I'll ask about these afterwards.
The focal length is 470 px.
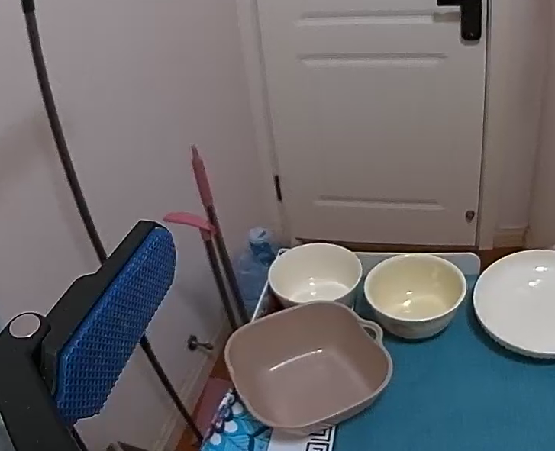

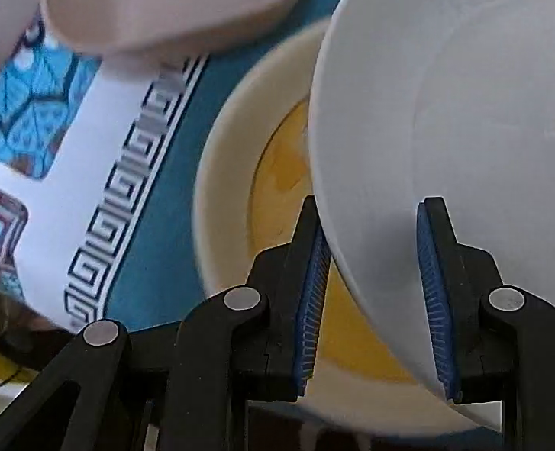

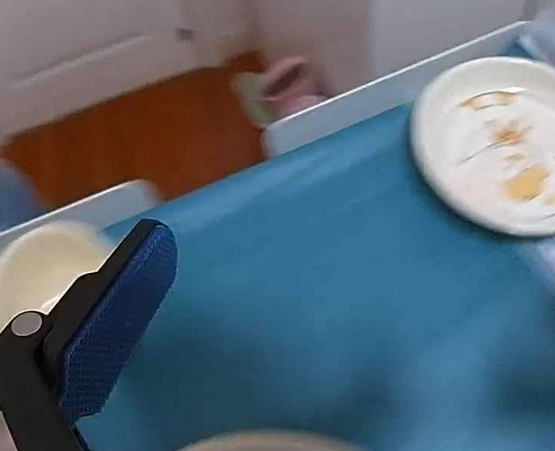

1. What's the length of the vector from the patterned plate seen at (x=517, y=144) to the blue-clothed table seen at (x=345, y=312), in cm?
20.6 centimetres
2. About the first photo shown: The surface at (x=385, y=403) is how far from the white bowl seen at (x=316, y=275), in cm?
21.5 centimetres
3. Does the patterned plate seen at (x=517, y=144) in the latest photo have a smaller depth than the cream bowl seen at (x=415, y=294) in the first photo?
Yes
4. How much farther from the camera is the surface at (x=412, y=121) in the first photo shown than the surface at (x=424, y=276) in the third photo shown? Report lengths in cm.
101.6 centimetres
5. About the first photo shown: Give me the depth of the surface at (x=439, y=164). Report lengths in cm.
141.2 centimetres
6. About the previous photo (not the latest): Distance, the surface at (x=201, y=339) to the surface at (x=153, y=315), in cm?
18.3 centimetres
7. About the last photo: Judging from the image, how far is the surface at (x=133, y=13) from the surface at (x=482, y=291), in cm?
110.2 centimetres
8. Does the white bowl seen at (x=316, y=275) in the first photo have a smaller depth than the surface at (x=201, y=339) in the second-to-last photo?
No
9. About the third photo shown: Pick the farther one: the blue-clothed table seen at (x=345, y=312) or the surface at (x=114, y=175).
The surface at (x=114, y=175)
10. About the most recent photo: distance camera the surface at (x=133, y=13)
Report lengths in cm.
109.1 centimetres
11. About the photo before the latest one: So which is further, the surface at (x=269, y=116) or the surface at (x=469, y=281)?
The surface at (x=269, y=116)
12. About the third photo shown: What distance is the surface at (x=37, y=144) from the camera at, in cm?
135.8 centimetres
